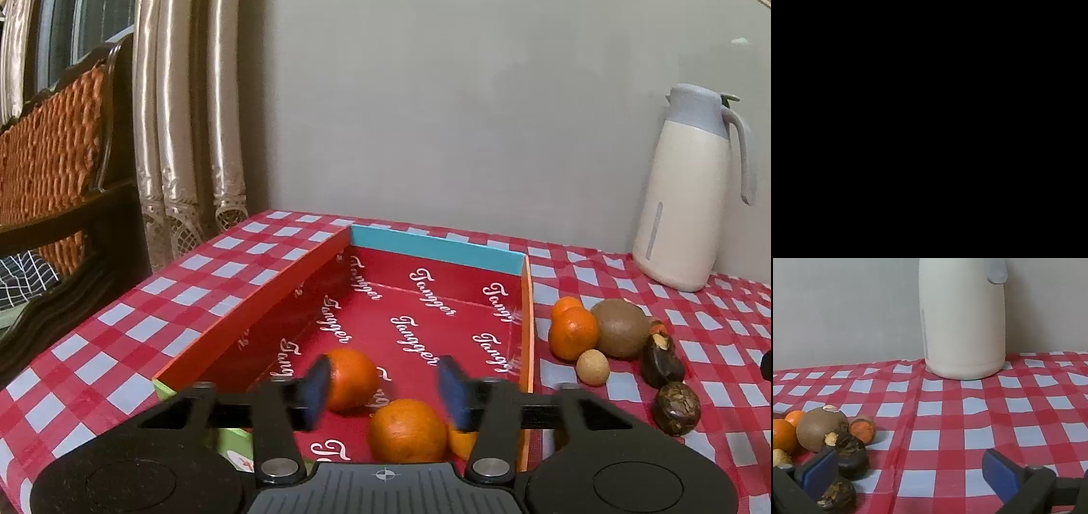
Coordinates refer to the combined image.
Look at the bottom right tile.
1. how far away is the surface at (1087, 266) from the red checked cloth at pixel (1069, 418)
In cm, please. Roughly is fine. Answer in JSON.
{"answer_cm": 33}
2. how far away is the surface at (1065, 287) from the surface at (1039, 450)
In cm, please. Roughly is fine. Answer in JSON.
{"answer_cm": 35}
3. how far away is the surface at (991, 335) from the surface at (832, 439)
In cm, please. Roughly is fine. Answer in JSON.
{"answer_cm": 26}
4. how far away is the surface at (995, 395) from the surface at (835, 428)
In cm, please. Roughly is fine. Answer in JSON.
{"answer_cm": 20}
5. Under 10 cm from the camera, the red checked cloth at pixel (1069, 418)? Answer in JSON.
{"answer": false}
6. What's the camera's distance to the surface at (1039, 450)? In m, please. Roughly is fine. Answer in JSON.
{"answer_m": 0.25}
